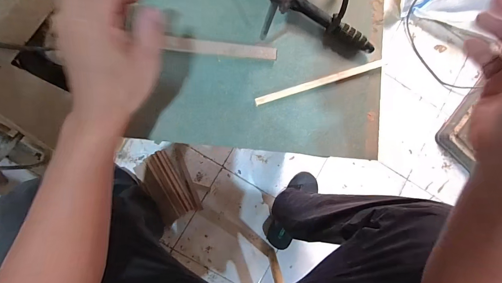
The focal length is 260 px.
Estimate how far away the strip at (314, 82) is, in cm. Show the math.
Endpoints: (255, 102), (385, 62)
Physical size: about 18.8 cm
Size in the image = sqrt((385 - 255)^2 + (102 - 62)^2) = 136 px
Depth = focal length * physical size / size in the image = 260 * 18.8 / 136 = 35.9 cm
